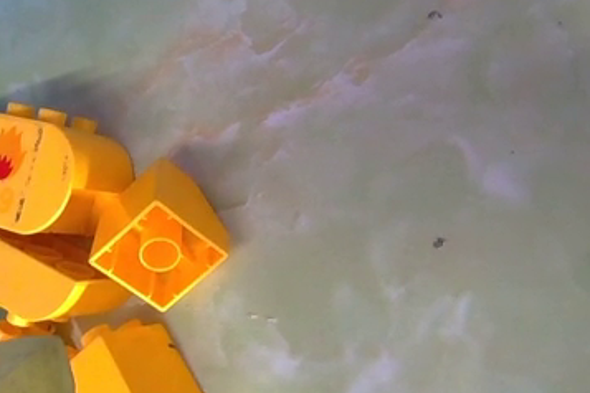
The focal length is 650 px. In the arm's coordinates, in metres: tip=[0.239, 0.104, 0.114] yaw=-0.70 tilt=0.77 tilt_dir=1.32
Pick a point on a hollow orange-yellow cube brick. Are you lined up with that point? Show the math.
Hollow orange-yellow cube brick: at (162, 238)
Going straight down, the gripper lands at: (480, 311)
Gap right in the picture ≈ -0.093 m
Gap up in the picture ≈ 0.024 m
Picture right, in the arm's axes = (cos(yaw), sin(yaw)) = (cos(-0.70), sin(-0.70)) = (0.765, -0.644)
Picture up, in the arm's axes = (-sin(yaw), cos(yaw)) = (0.644, 0.765)
Move = gap right * picture right + gap up * picture up = -0.093 * (0.765, -0.644) + 0.024 * (0.644, 0.765) = (-0.056, 0.078) m
New position = tip + move = (0.239, 0.104) + (-0.056, 0.078) = (0.183, 0.182) m
Distance to move = sqrt((-0.056)^2 + 0.078^2) = 0.096 m
Lined up (within 0.02 m)? 0.096 >= 0.02, so no
